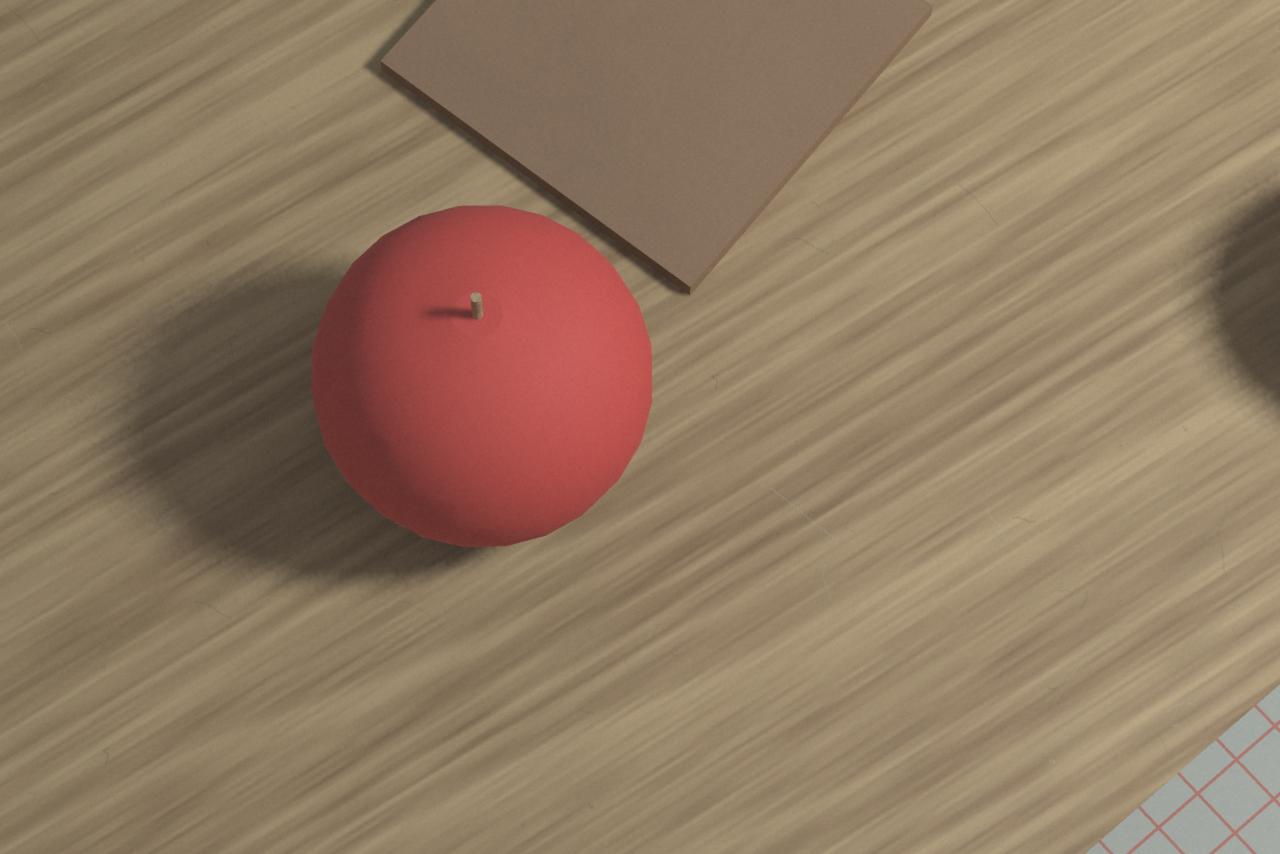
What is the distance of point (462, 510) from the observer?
936 mm

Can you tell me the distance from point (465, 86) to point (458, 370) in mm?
125

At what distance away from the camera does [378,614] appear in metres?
0.979

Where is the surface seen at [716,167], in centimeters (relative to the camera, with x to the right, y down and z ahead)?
(1.9, -6.5, 101.7)

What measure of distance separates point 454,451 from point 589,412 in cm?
3.3

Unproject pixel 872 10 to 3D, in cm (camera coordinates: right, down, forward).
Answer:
(5.9, -10.6, 103.3)

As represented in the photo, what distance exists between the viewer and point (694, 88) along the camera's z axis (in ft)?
3.363

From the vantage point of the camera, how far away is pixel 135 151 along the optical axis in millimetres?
1024

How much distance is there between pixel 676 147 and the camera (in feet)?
3.343

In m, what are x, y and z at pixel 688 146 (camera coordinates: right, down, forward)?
(0.012, -0.071, 1.019)

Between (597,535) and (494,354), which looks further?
(597,535)

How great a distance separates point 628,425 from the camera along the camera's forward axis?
0.945 metres

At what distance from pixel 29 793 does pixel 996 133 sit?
0.293 metres

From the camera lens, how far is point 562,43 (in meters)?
1.029

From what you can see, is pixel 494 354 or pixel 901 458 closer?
pixel 494 354

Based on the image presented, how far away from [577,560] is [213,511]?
0.295 feet

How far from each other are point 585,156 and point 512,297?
9.8 centimetres

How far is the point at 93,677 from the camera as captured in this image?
3.192ft

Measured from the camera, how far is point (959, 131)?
1.027 metres

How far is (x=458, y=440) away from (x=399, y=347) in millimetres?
25

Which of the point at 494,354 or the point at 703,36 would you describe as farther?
the point at 703,36
